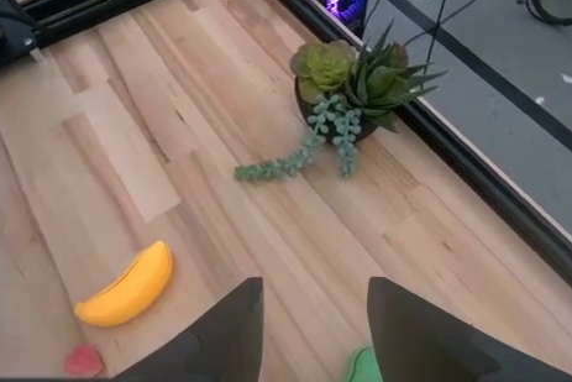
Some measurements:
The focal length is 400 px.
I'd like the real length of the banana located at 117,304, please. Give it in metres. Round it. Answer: It's 0.08 m long.
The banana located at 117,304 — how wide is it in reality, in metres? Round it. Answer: Best guess: 0.03 m.
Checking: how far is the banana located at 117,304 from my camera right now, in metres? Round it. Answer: The camera is 0.34 m from the banana located at 117,304.
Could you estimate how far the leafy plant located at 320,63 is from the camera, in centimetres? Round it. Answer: 38 cm from the camera.
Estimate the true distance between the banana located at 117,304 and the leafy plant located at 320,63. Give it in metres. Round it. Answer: Estimated: 0.29 m.
